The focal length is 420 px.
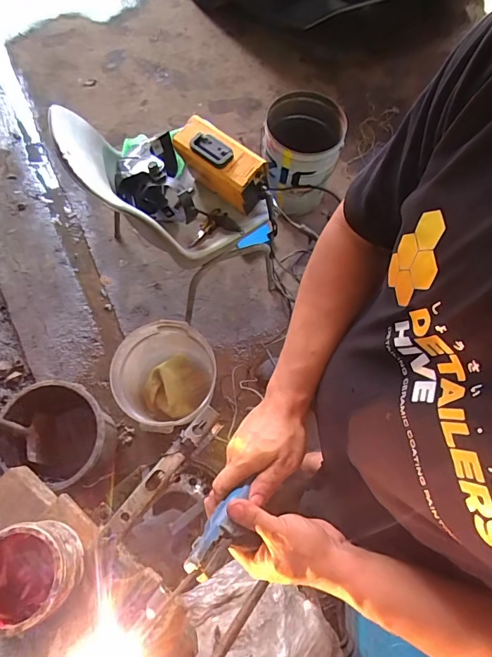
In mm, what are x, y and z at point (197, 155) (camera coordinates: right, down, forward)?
(-139, -492, 1179)

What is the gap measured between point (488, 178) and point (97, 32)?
2.66 m

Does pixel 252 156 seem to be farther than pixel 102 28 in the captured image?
No

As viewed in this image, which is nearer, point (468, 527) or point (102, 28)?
point (468, 527)

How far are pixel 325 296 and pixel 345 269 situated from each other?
0.04 meters

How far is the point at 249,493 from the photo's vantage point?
453 mm

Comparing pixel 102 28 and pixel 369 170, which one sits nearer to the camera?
pixel 369 170

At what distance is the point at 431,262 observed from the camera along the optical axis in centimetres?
29.7

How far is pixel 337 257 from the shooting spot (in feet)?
1.58

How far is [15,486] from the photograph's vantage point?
0.57 m

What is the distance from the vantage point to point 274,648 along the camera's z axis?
78.1cm

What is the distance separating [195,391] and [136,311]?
40.0 centimetres

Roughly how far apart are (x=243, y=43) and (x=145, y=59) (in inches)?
20.67

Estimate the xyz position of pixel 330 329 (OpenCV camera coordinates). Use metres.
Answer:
(0.100, 0.001, 0.493)

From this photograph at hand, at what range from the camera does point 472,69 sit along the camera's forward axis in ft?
0.90

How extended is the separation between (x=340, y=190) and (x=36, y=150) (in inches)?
56.06

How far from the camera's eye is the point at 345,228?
0.47 meters

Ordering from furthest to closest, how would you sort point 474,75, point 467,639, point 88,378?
point 88,378
point 467,639
point 474,75

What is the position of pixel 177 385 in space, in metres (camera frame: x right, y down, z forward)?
(-0.248, 0.205, 1.504)

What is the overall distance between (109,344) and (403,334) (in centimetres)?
141.2

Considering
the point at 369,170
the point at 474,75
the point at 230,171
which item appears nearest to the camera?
the point at 474,75

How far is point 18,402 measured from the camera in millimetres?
1219

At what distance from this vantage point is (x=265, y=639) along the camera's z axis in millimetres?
797
